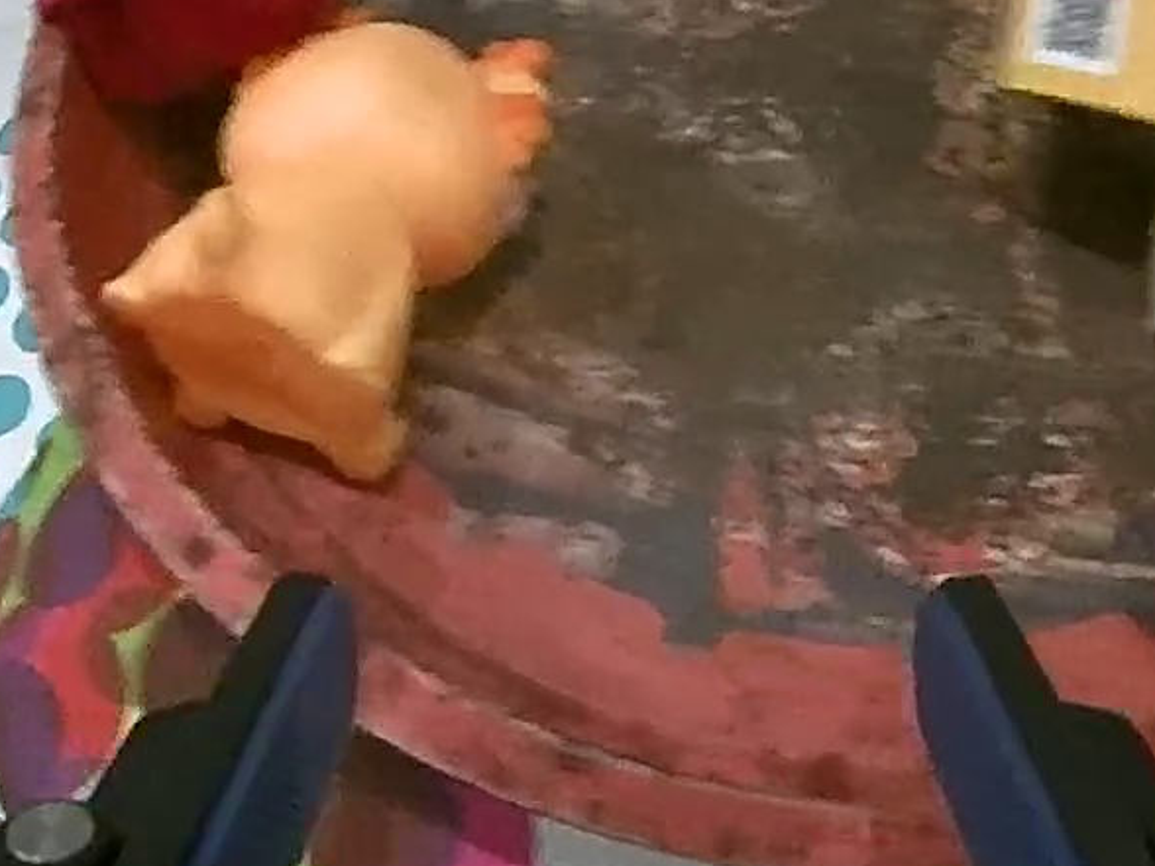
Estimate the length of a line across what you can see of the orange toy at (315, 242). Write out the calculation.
True size: about 7.3 cm
Opposite edges: (227, 421), (421, 30)
Size in the image = sqrt((421 - 227)^2 + (421 - 30)^2) = 436 px
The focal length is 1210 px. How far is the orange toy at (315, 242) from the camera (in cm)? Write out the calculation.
Depth = focal length * true size / size in the image = 1210 * 7.3 / 436 = 20.3 cm
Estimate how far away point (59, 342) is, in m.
0.168
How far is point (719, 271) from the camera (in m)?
0.224
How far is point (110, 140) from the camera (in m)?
0.216
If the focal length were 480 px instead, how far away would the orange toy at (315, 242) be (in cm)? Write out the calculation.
Depth = focal length * true size / size in the image = 480 * 7.3 / 436 = 8.0 cm
